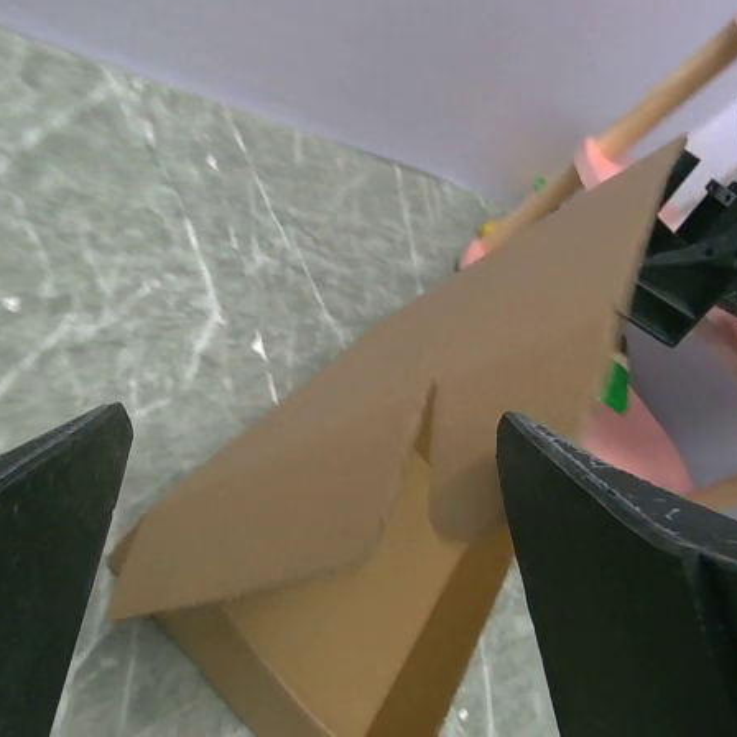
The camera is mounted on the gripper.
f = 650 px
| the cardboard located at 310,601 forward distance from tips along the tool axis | 5 cm |
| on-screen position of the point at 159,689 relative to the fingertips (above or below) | below |
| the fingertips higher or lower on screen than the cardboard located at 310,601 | higher |
